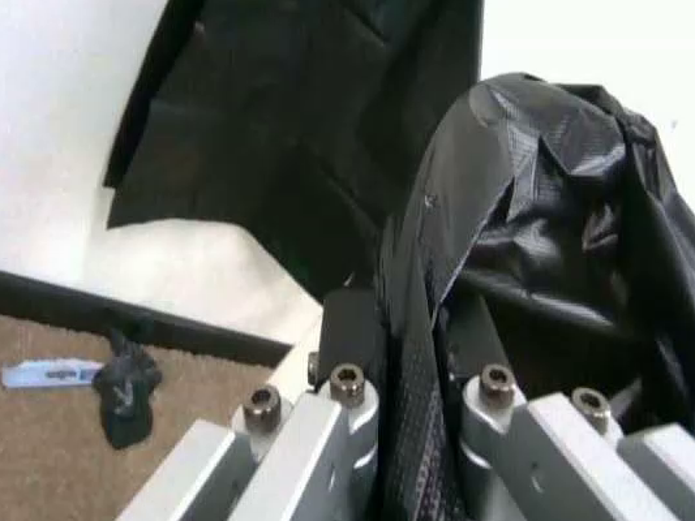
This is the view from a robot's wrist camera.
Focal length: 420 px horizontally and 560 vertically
What's the distance from my viewpoint to the surface at column 391, row 115? about 417 millimeters
What is the depth value of the surface at column 58, row 519? about 391 millimeters
Could you check which is nearer to the camera, the surface at column 128, row 181 or the surface at column 254, row 265? the surface at column 128, row 181
Estimate depth: the surface at column 266, row 495. about 64 millimeters
Using depth, how far is the surface at column 254, row 265 from the surface at column 266, row 495? about 469 millimeters
Give me the range from the camera to the surface at column 579, row 194. about 132 millimeters
How far away from the viewer does the surface at column 380, row 103 sit? about 405 millimeters
Based on this photo, what's the distance between the surface at column 128, row 181 and the surface at column 579, row 194? about 386 millimeters
